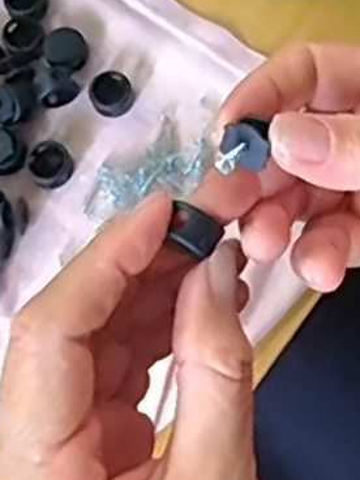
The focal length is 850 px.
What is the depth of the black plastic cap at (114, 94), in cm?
34.2
